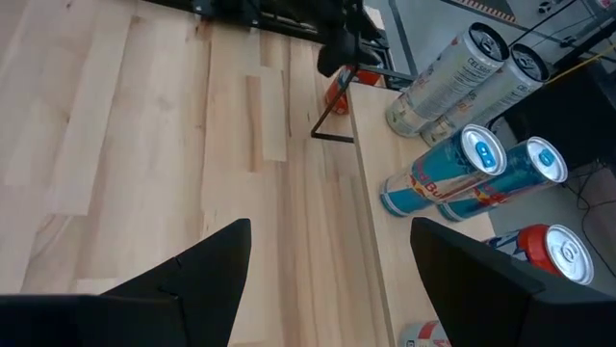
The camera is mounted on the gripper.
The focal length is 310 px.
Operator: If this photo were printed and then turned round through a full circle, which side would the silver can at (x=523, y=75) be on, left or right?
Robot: Right.
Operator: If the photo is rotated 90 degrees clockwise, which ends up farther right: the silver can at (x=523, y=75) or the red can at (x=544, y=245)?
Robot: The silver can.
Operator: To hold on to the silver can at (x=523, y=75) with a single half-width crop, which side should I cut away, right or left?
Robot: Left.
